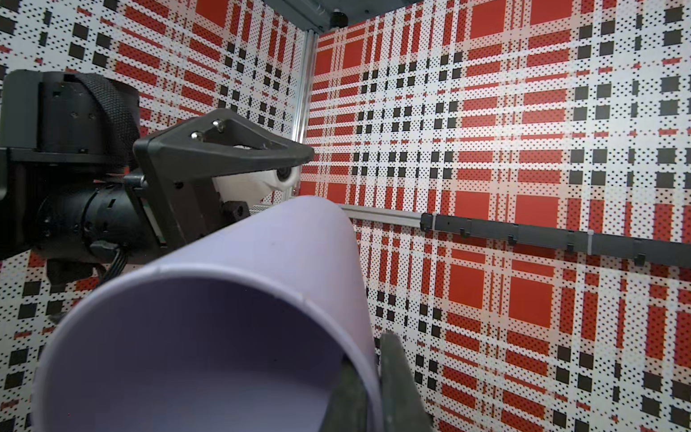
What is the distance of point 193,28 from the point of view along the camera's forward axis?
696 mm

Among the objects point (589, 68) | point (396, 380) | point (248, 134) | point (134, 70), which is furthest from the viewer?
point (134, 70)

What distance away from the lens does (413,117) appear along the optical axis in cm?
67.6

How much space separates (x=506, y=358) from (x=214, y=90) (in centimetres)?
83.7

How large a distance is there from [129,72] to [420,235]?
67.4 centimetres

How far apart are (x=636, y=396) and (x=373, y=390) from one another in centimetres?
60.2

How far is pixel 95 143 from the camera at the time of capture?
22.5 centimetres

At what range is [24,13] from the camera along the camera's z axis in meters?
0.512

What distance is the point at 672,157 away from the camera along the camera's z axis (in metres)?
0.397

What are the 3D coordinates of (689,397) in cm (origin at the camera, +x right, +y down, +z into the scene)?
(47.9, 23.6, 39.6)

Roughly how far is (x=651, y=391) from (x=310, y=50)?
3.388 ft

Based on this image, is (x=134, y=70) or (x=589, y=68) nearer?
(x=589, y=68)

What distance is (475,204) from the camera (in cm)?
58.3

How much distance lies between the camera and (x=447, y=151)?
0.620 metres

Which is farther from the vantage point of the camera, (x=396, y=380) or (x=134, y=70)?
(x=134, y=70)

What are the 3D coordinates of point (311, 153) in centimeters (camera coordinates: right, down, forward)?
(-2.1, -3.8, 19.0)

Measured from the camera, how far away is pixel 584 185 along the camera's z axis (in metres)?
0.466

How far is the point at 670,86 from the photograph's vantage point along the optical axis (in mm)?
397

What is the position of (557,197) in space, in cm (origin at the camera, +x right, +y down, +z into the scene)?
(37.0, -3.0, 49.1)

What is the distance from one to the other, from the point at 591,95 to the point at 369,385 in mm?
607

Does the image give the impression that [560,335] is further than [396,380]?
Yes

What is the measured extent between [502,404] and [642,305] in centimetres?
28.5

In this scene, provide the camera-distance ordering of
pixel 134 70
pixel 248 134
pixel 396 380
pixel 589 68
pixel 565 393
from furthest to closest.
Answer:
pixel 134 70
pixel 565 393
pixel 589 68
pixel 248 134
pixel 396 380
